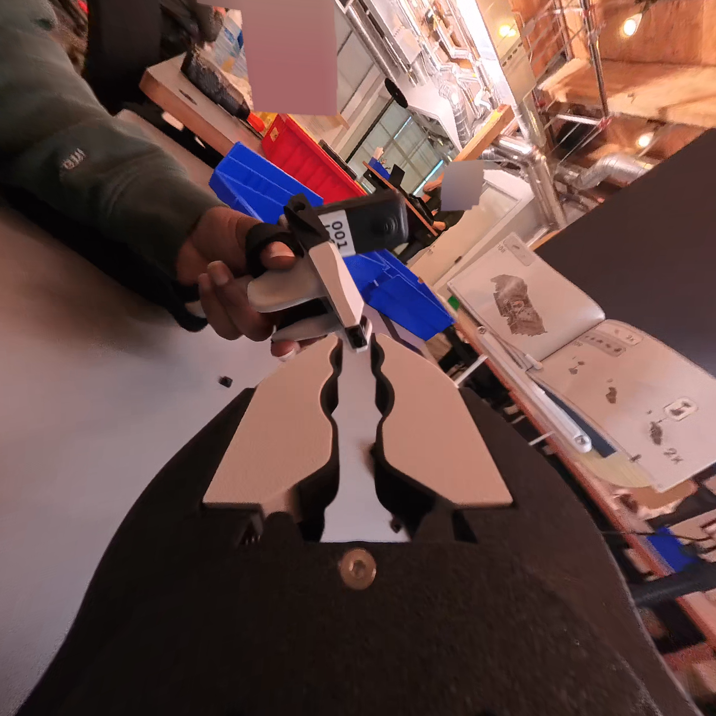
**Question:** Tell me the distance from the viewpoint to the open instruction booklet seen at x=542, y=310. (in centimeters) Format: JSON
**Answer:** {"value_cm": 42.9}

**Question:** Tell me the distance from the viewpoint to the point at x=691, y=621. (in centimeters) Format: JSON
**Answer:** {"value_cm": 108.2}

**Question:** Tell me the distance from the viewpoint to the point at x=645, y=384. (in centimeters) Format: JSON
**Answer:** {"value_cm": 34.0}

